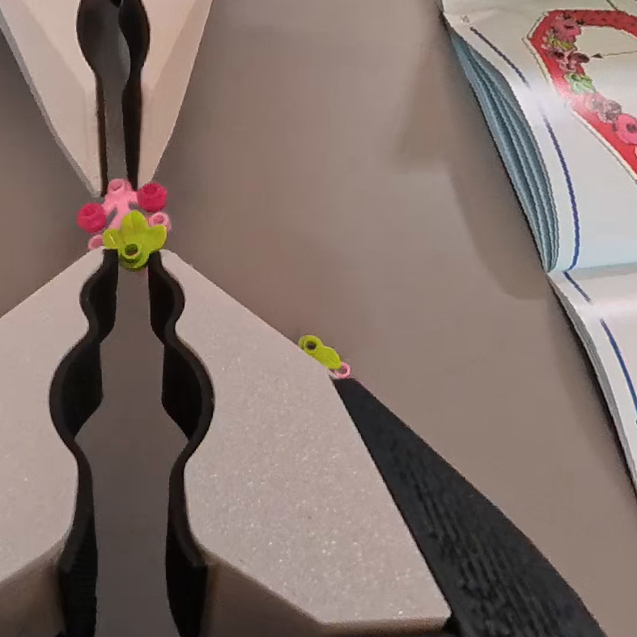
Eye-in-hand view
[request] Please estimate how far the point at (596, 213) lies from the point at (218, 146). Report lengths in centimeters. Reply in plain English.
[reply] Taking depth into account, the point at (596, 213) and the point at (218, 146) are 12.3 centimeters apart.
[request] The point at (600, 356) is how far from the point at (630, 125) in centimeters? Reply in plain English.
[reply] The actual distance between the point at (630, 125) and the point at (600, 356) is close to 7.7 centimeters.
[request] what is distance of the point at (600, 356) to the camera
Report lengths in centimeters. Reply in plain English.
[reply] The z-distance from the camera to the point at (600, 356) is 22.1 centimeters.
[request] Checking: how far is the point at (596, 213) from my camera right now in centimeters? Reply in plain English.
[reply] The point at (596, 213) has a depth from the camera of 23.3 centimeters.
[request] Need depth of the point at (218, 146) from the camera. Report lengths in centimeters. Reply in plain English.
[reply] The distance from the camera to the point at (218, 146) is 24.1 centimeters.
